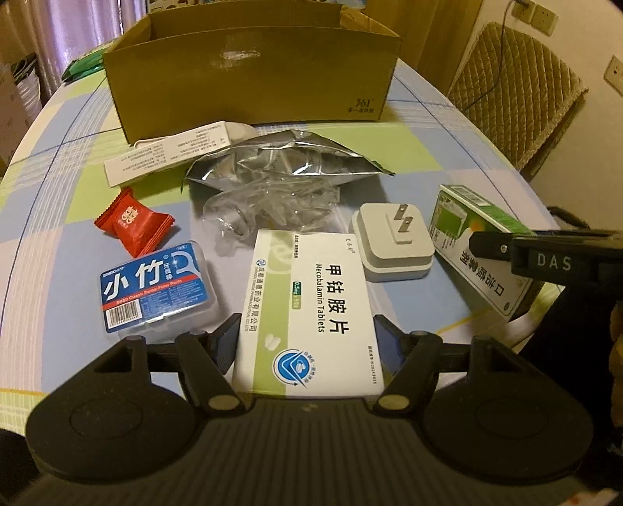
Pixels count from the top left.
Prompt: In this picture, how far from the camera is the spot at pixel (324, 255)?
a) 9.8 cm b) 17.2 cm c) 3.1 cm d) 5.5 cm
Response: b

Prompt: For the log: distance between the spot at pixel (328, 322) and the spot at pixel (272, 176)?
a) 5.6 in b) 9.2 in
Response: a

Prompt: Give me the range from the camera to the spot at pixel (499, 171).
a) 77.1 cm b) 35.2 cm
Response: b

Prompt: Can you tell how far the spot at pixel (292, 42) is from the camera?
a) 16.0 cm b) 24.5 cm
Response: b

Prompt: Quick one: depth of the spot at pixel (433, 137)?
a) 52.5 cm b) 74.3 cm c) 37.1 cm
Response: c

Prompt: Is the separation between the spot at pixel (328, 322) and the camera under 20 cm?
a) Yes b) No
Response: a

